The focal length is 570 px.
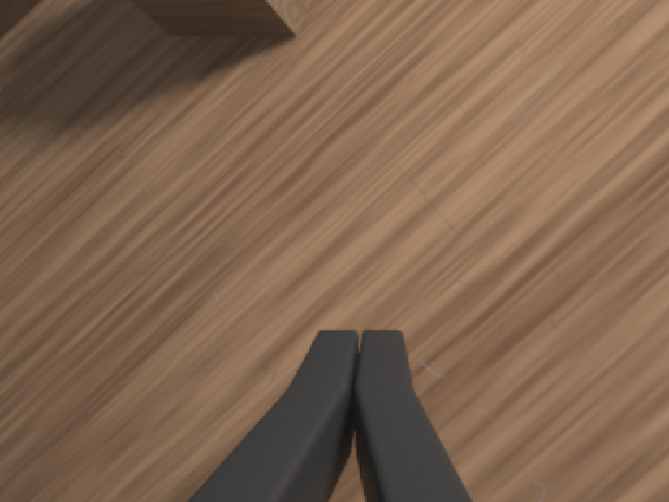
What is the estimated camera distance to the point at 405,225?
0.165 metres

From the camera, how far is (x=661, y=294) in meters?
0.127

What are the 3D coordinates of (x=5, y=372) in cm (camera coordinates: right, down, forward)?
(-11.7, 4.3, 22.4)

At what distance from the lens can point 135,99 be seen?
24.2cm

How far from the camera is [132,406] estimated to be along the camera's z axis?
19.2 cm

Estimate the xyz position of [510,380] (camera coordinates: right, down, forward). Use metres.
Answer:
(0.044, 0.032, 0.138)

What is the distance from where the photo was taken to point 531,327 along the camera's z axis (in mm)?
139

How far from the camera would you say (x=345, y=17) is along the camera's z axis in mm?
202

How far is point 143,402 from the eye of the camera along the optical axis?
190 mm

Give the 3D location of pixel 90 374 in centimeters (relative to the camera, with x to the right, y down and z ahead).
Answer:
(-8.1, 4.1, 20.5)

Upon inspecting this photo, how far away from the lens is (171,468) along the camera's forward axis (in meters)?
0.178

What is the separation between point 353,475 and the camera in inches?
5.94
